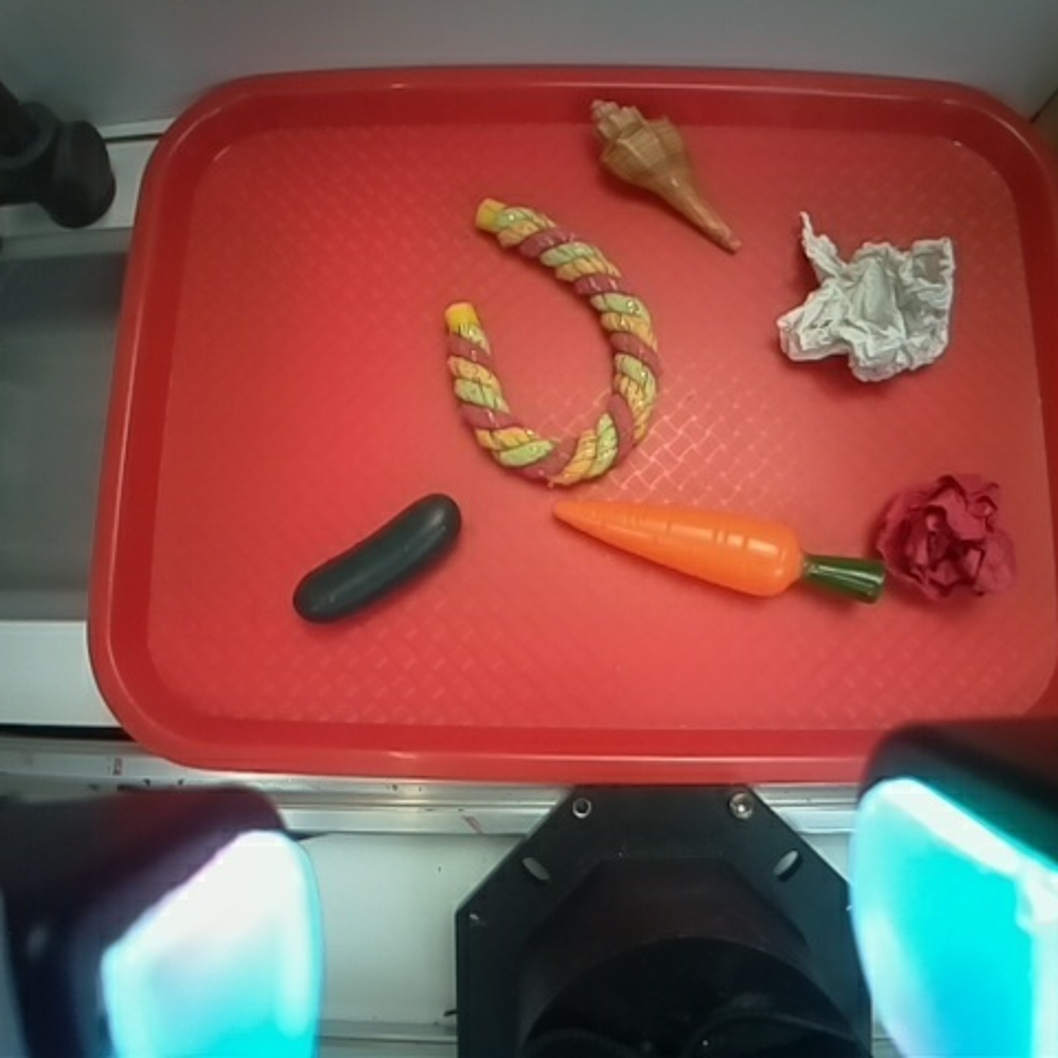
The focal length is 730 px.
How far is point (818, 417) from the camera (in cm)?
29.0
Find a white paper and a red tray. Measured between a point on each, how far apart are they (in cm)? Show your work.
White paper: pixel (873, 303), depth ≈ 28.0 cm
Red tray: pixel (210, 660), depth ≈ 27.4 cm
Gap across the image ≈ 29.2 cm
Depth gap = 28.0 − 27.4 = 0.6 cm
Total distance = √(gap across the image² + depth gap²) = √(29.2² + 0.6²) = 29.2 cm
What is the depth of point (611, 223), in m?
0.301
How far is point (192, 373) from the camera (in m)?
0.287
